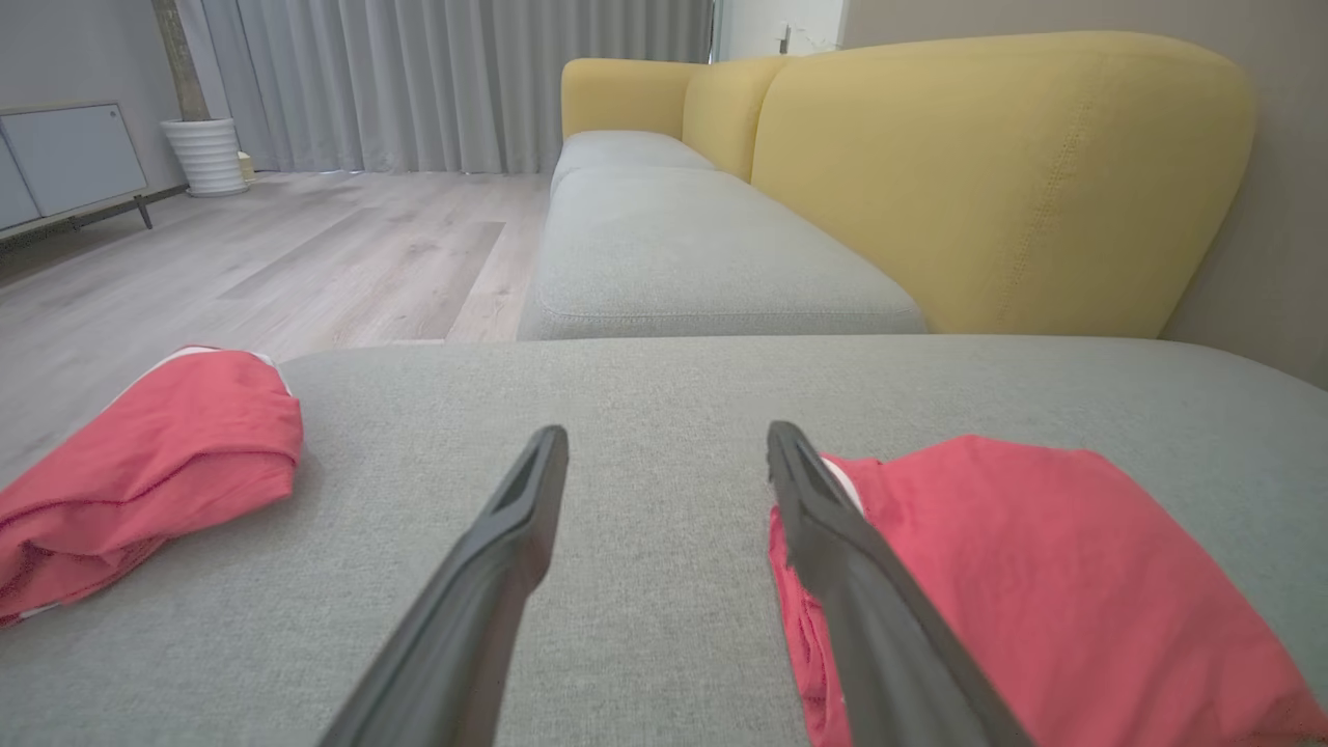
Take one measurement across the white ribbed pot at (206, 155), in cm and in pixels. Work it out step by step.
Physical size ≈ 28.1 cm
Endpoints: (181, 161), (237, 149)
Size in the image = √((237 − 181)² + (161 − 149)²) = 57 px
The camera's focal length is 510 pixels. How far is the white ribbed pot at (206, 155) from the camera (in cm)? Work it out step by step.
Depth = focal length × physical size ÷ size in the image = 510 × 28.1 ÷ 57 = 251.4 cm
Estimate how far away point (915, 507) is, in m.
0.24
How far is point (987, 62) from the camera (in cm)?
67.5
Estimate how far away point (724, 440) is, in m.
0.33
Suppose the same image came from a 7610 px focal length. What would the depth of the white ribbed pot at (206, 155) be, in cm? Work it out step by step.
Depth = focal length × physical size ÷ size in the image = 7610 × 28.1 ÷ 57 = 3751.6 cm
